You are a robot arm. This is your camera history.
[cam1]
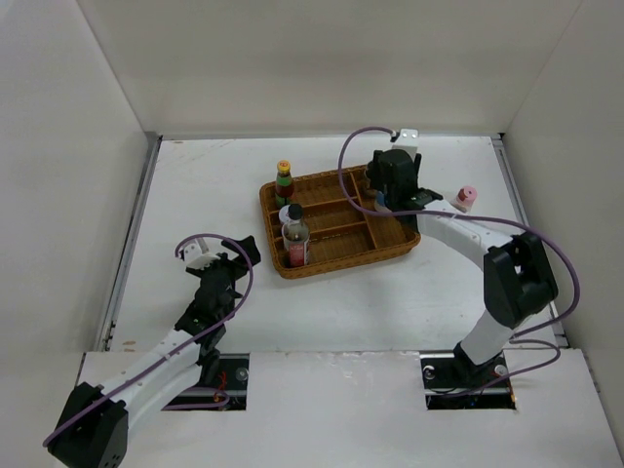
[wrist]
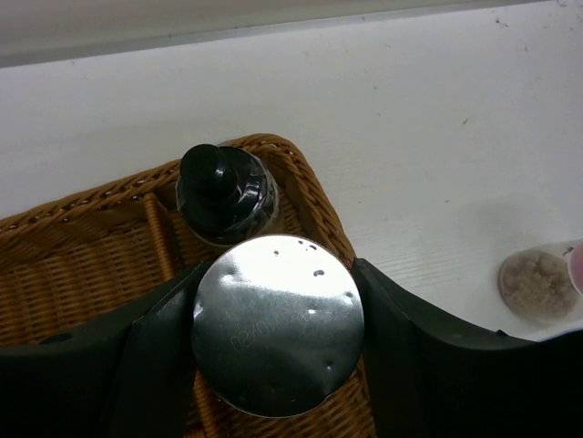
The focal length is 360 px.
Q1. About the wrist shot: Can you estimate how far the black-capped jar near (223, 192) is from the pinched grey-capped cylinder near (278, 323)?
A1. 10.2 centimeters

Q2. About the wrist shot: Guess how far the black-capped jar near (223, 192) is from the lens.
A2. 19.3 centimeters

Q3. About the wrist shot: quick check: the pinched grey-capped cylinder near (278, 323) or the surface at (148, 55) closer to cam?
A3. the pinched grey-capped cylinder near (278, 323)

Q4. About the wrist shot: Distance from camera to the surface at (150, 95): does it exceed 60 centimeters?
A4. no

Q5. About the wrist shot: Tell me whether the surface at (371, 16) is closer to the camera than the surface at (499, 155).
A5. no

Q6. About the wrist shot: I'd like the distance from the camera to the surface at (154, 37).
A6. 39.5 centimeters

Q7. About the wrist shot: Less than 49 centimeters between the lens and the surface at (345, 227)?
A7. yes

